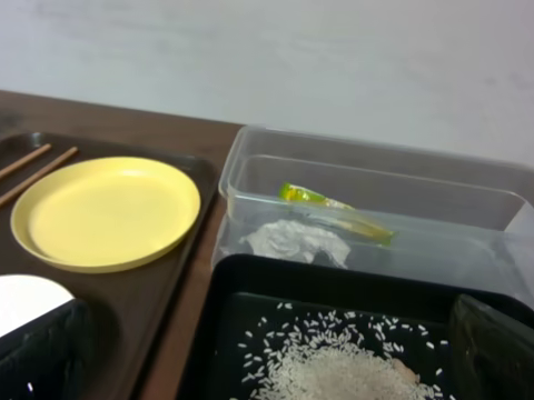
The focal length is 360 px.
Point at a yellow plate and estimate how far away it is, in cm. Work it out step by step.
Position in the image: (104, 216)
Opposite edges: (11, 215), (196, 215)
Apparent size = 196 - 11 = 185 px
Physical size ≈ 17.9 cm
Distance from the camera = focal length * physical size / apparent size = 360 * 17.9 / 185 = 34.8 cm
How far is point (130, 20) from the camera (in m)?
0.54
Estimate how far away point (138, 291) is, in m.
0.31
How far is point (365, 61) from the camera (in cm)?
52.0
